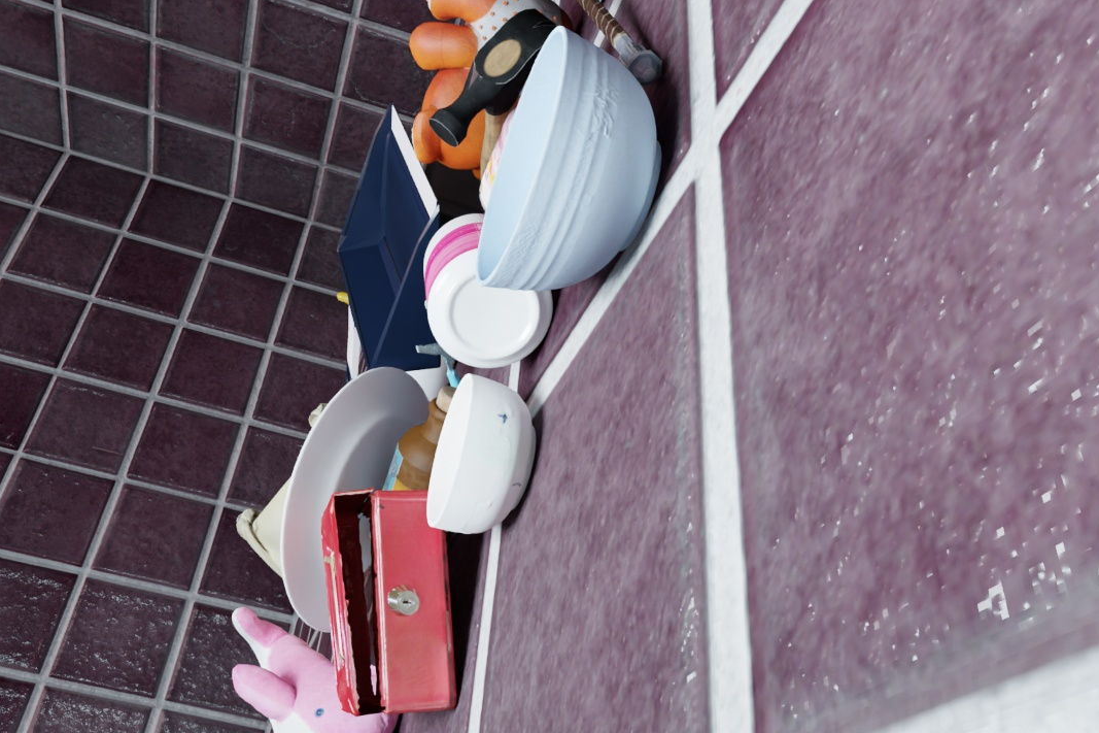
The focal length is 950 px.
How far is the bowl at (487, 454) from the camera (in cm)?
63.3
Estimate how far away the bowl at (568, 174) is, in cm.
53.8
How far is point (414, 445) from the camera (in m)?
0.768
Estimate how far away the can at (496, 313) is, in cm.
72.9
